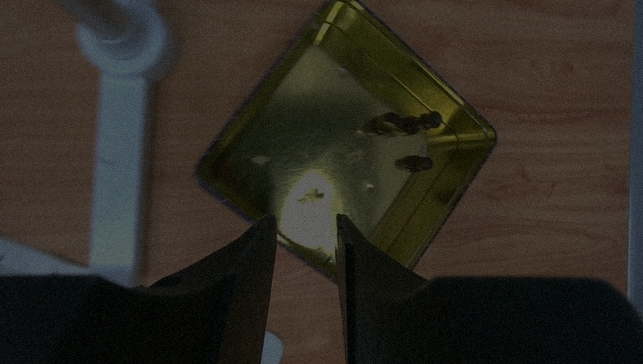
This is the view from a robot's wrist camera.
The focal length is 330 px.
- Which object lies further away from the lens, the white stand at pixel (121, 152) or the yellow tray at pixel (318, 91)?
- the yellow tray
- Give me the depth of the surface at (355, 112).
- 11 inches
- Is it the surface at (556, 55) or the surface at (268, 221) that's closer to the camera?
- the surface at (268, 221)
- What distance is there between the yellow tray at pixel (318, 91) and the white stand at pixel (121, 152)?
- 6 inches
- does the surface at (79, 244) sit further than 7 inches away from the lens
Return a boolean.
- true
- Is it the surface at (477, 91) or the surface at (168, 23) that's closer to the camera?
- the surface at (168, 23)
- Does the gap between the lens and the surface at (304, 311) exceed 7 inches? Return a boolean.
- true
